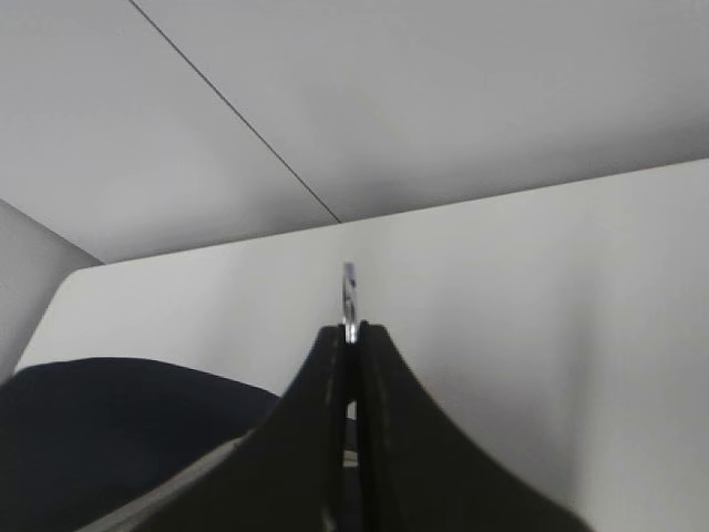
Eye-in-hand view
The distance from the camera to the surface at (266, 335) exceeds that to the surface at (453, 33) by 13.0 cm.
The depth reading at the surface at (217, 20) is 37.1 cm.
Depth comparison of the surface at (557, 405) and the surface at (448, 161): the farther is the surface at (448, 161).
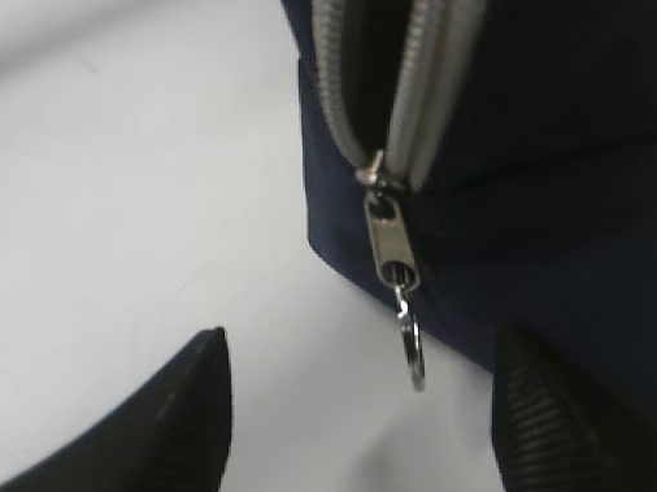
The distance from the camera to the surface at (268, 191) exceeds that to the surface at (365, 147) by 16.6 cm.
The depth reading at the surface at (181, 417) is 9.3 cm.
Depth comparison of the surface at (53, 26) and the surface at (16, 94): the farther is the surface at (53, 26).
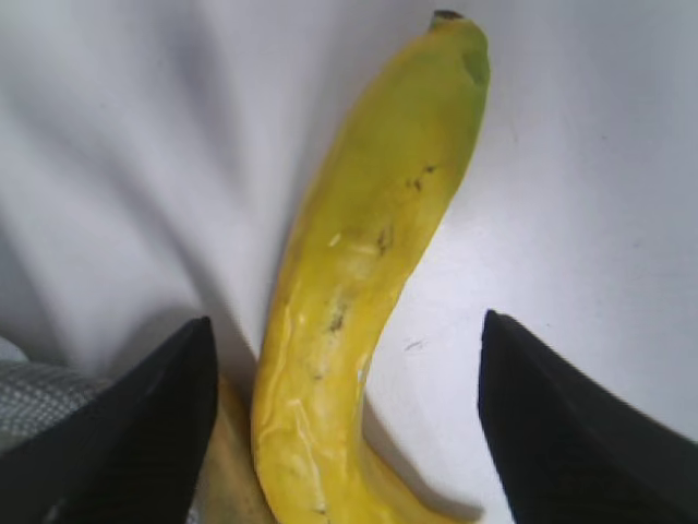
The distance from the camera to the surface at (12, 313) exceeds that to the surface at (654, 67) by 5.6 cm.
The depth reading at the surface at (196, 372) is 10.5 cm.
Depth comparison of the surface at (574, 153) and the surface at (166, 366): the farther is the surface at (574, 153).
